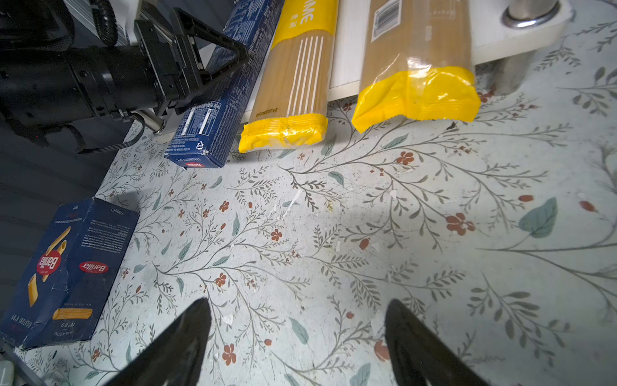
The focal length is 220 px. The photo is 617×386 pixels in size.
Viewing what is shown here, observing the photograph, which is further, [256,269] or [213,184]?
[213,184]

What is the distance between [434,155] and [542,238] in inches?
3.87

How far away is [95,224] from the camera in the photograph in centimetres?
34.7

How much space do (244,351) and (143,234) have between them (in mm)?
284

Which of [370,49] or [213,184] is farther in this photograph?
[213,184]

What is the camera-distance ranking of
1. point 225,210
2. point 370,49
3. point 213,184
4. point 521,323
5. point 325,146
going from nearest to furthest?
point 521,323
point 370,49
point 325,146
point 225,210
point 213,184

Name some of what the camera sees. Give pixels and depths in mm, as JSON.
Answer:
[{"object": "wider Barilla box", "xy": [67, 267], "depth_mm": 307}]

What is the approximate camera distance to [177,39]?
192mm

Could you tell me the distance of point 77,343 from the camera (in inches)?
13.29

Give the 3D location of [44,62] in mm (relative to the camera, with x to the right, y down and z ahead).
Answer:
(-204, -95, 172)

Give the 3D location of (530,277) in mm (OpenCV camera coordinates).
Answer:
(164, 58, 153)

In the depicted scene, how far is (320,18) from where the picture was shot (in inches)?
9.46

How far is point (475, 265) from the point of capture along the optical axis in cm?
16.9

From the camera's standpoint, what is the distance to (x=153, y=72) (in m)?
0.208

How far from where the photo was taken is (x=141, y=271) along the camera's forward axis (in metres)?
0.341

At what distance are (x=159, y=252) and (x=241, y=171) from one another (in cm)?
17.7

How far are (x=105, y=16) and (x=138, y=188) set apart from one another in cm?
34.2

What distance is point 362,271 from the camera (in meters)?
0.203
